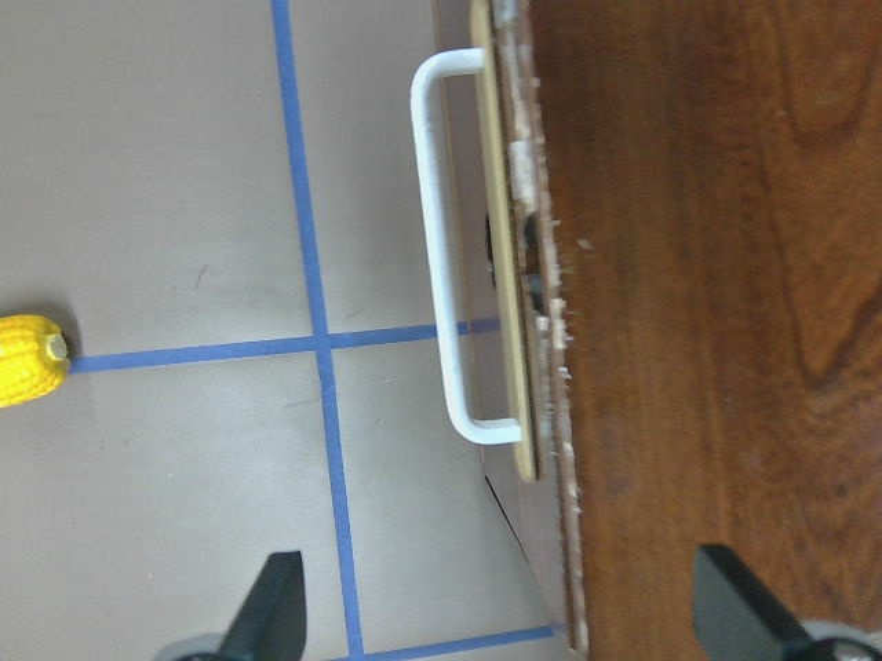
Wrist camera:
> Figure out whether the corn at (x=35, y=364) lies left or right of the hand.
left
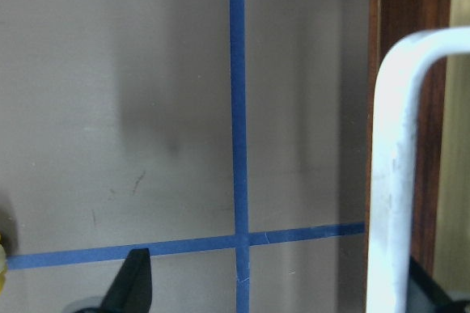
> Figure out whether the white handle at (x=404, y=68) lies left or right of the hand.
right
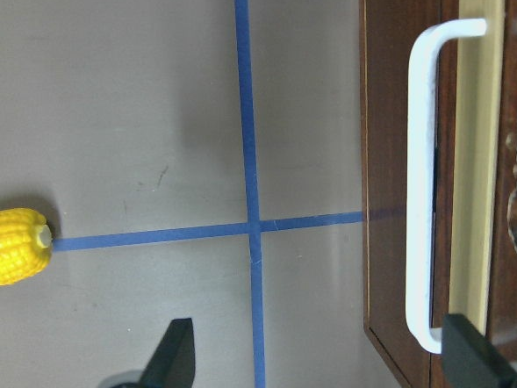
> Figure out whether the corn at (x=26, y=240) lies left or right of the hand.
left
